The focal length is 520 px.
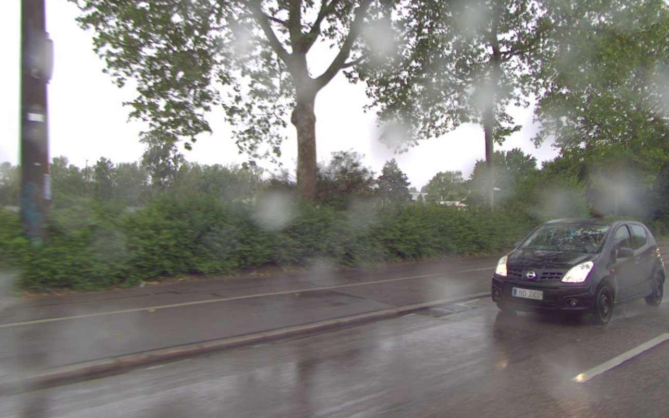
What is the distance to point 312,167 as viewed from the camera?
1430cm

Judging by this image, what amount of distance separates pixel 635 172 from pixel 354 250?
69.3 feet

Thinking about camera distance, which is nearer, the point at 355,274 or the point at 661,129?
the point at 355,274

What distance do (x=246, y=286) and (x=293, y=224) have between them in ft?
9.27

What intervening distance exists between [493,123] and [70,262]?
16.3 meters

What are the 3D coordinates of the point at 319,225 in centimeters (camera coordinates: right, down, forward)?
(-38, 40, 1268)

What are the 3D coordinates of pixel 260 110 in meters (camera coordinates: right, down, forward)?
(-2.49, -3.21, 17.33)

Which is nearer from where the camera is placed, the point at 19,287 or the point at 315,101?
the point at 19,287

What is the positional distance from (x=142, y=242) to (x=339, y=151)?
6838mm

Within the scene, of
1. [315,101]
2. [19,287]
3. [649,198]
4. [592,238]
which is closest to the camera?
[19,287]

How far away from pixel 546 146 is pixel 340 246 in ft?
91.2

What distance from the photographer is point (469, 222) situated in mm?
17084

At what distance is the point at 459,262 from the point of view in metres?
14.7

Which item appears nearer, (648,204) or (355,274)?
(355,274)

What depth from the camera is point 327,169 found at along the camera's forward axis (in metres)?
14.7

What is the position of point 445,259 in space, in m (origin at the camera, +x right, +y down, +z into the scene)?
(3.24, 1.44, 15.44)

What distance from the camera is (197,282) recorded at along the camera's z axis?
32.3 ft

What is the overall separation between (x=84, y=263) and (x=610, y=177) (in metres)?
27.9

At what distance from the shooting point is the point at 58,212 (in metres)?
9.49

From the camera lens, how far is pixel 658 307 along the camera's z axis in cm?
833

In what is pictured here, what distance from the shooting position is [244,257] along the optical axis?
1118 cm

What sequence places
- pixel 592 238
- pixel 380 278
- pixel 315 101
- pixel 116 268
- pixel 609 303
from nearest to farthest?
pixel 609 303 → pixel 116 268 → pixel 592 238 → pixel 380 278 → pixel 315 101

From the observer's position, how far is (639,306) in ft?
26.9
